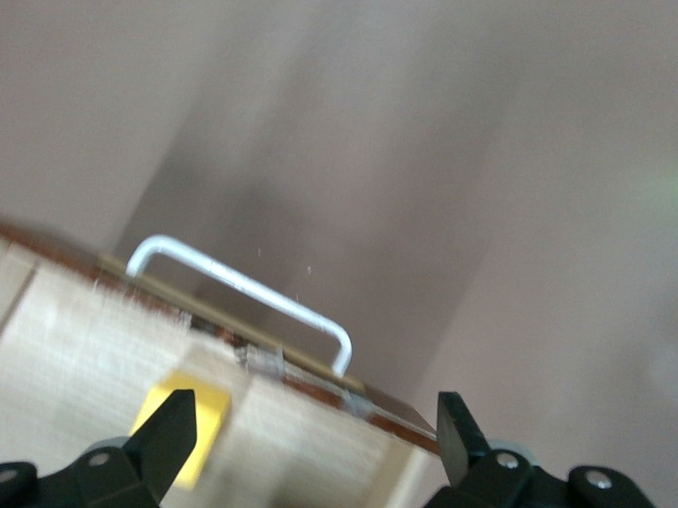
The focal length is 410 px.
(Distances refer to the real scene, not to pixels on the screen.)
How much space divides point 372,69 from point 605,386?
445 mm

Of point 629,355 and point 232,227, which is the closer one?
point 232,227

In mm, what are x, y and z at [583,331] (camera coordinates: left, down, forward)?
(-276, 84, 466)

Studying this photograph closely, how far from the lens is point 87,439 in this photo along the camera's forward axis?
31.2 cm

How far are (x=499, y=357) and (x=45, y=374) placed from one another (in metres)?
0.43

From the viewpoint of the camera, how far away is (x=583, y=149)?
18.20 inches

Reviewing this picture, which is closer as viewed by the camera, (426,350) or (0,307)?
(0,307)

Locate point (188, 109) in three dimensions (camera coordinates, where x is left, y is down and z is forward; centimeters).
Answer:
(15.9, -15.4, 42.0)

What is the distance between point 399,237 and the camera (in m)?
0.44

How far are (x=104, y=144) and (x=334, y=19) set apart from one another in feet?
0.89

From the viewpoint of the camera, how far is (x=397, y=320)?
17.50 inches

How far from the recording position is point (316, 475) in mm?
321

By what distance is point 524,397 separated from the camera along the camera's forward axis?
0.46m

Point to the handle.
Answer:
[244,285]

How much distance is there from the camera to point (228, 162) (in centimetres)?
42.5

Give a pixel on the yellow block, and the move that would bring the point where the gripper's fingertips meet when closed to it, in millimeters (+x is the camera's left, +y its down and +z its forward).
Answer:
[209, 405], offset (84, 42, 125)

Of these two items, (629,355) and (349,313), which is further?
(629,355)

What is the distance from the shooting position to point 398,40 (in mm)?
440

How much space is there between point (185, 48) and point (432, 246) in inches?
13.02
